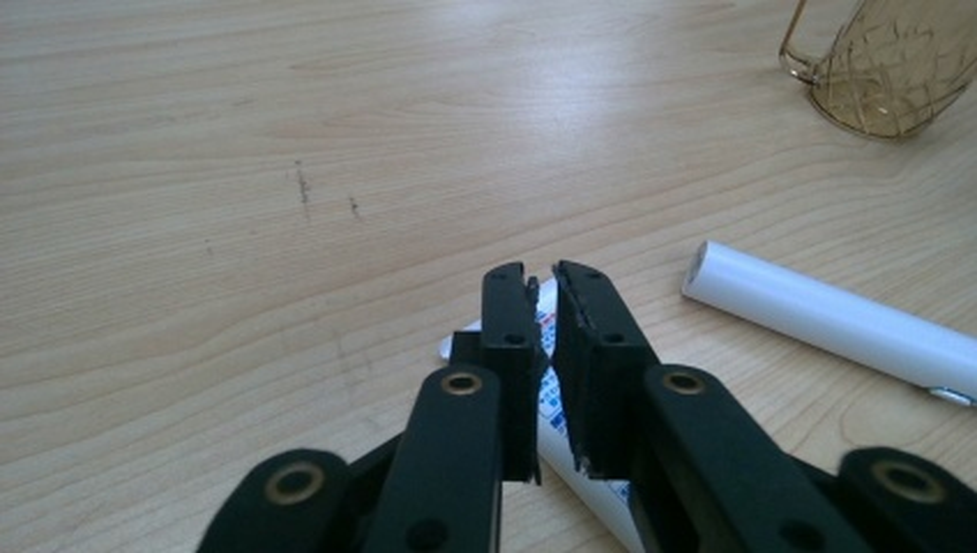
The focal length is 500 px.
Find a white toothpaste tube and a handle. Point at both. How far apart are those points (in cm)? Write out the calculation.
White toothpaste tube: at (869, 332), depth ~ 19.0 cm
Handle: at (798, 63), depth ~ 32.7 cm
Gap across the image ~ 17.2 cm
Depth gap = 32.7 - 19.0 = 13.7 cm
Straight-line distance = sqrt(gap across the image**2 + depth gap**2) = sqrt(17.2**2 + 13.7**2) = 22.0 cm
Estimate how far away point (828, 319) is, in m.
0.19
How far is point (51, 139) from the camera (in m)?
0.24
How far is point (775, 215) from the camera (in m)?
0.25
